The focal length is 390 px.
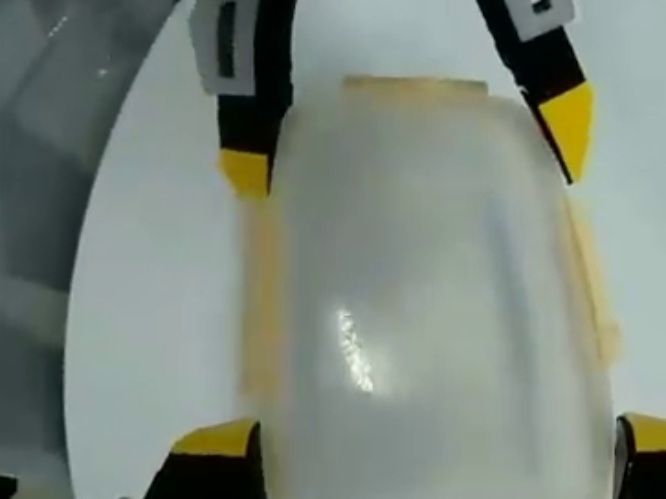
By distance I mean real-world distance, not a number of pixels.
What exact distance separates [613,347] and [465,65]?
0.720ft

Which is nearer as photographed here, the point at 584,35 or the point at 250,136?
the point at 250,136

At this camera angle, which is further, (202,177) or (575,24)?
(575,24)

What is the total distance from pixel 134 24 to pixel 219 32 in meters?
0.28

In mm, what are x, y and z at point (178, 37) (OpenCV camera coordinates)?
(-152, -184, 297)

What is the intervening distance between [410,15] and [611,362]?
0.30 metres

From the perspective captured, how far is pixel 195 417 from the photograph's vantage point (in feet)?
0.56

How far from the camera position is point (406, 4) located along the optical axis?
0.958ft

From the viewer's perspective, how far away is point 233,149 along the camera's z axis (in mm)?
149

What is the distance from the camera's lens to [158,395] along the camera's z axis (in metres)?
0.17

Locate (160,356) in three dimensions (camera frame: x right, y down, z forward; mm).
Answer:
(-92, 54, 183)

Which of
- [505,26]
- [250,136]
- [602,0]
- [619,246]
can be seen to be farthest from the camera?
[602,0]

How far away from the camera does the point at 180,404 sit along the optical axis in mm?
173

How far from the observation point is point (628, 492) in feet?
0.18

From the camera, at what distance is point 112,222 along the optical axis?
21.9 centimetres

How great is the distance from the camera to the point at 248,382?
0.17 metres

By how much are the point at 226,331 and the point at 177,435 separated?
2.37 inches

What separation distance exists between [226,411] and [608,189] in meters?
0.26

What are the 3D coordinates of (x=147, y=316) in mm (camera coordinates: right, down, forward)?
(-103, 35, 192)

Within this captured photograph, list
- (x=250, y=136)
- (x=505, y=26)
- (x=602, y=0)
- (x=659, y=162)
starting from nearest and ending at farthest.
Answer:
(x=505, y=26), (x=250, y=136), (x=659, y=162), (x=602, y=0)

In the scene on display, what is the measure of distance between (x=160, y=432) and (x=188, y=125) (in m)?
0.19

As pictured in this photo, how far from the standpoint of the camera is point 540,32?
91 millimetres
